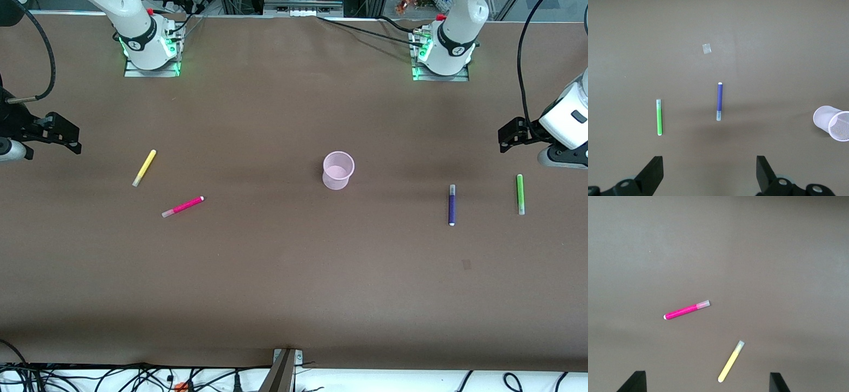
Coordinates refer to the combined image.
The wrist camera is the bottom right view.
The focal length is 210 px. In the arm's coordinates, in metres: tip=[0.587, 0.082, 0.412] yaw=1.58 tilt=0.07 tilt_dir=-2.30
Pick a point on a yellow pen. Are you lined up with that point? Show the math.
Yellow pen: pixel (731, 361)
Going straight down, the gripper lands at: (726, 312)
Offset right in the image ≈ 0.011 m
Offset up in the image ≈ -0.139 m
Image right, in the arm's axes = (cos(yaw), sin(yaw)) = (cos(1.58), sin(1.58)) = (-0.009, 1.000)
Image up, in the arm's axes = (-sin(yaw), cos(yaw)) = (-1.000, -0.009)
Move = offset right × image right + offset up × image up = 0.011 × (-0.009, 1.000) + (-0.139) × (-1.000, -0.009) = (0.139, 0.012) m
Target = tip + move = (0.587, 0.082) + (0.139, 0.012) = (0.726, 0.094) m
Length of the move = √(0.139² + 0.012²) = 0.140 m
Lined up (within 0.02 m)? 0.140 ≥ 0.02, so no
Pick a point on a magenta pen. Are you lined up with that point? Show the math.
Magenta pen: pixel (687, 311)
Going straight down, the gripper lands at: (726, 312)
Offset right in the image ≈ -0.108 m
Offset up in the image ≈ 0.004 m
Image right, in the arm's axes = (cos(yaw), sin(yaw)) = (cos(1.58), sin(1.58)) = (-0.009, 1.000)
Image up, in the arm's axes = (-sin(yaw), cos(yaw)) = (-1.000, -0.009)
Move = offset right × image right + offset up × image up = -0.108 × (-0.009, 1.000) + 0.004 × (-1.000, -0.009) = (-0.003, -0.108) m
Target = tip + move = (0.587, 0.082) + (-0.003, -0.108) = (0.584, -0.026) m
Length of the move = √((-0.003)² + (-0.108)²) = 0.108 m
Lined up (within 0.02 m)? 0.108 ≥ 0.02, so no
